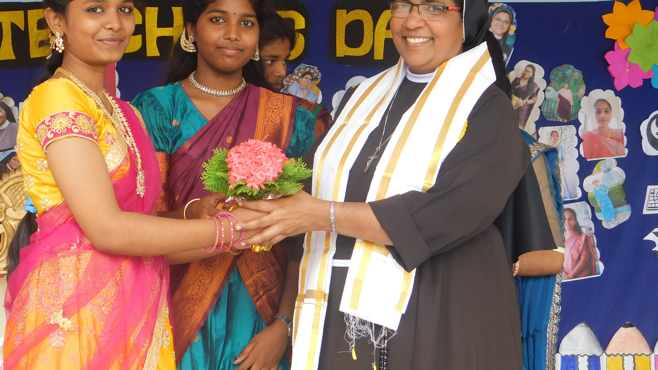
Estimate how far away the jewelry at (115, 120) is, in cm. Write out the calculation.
Opposite edges: (60, 67), (144, 195)
Actual span ≈ 29.2 cm
Span in the image = √((144 - 60)² + (195 - 67)²) = 153 px
Focal length ≈ 1550 px
Depth = focal length · actual span / span in the image = 1550 · 29.2 / 153 = 295.8 cm
